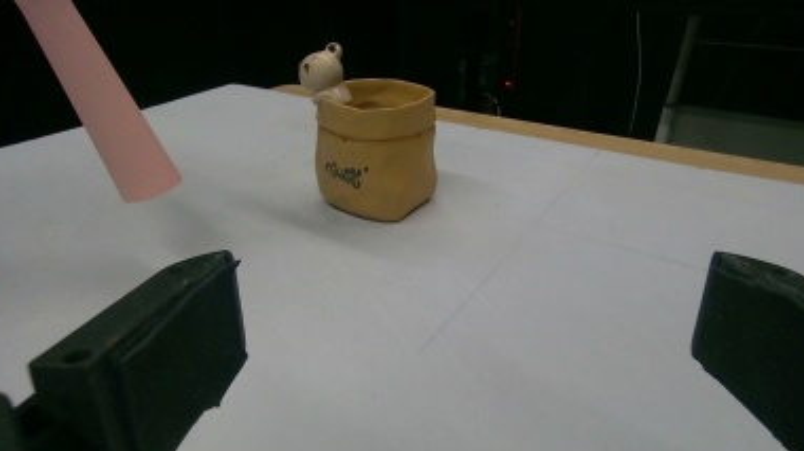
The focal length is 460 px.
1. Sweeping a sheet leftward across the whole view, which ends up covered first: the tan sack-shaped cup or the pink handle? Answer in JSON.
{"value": "the tan sack-shaped cup"}
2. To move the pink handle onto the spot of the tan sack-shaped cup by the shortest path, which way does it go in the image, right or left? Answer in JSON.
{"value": "right"}
